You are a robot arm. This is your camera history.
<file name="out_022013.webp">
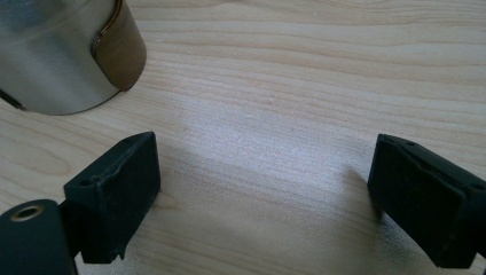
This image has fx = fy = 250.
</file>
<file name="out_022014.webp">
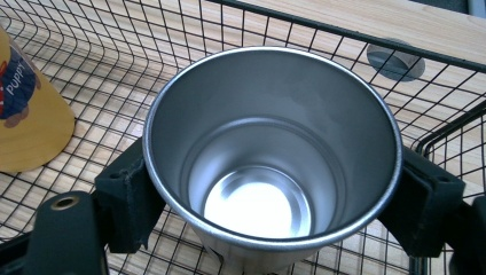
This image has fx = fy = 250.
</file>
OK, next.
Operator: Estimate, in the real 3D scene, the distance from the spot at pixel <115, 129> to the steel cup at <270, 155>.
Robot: Roughly 11.9 centimetres.
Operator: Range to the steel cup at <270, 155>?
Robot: Roughly 12.4 centimetres.
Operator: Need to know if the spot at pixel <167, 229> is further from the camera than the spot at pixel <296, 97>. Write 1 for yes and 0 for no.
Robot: 1
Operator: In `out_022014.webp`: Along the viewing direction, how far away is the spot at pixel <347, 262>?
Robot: Roughly 14.4 centimetres.
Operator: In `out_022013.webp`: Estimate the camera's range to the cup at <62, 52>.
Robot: Roughly 9.1 centimetres.
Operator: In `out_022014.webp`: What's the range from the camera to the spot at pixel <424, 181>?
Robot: Roughly 6.5 centimetres.
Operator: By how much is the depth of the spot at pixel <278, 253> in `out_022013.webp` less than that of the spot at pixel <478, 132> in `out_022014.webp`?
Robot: 9.6 centimetres.
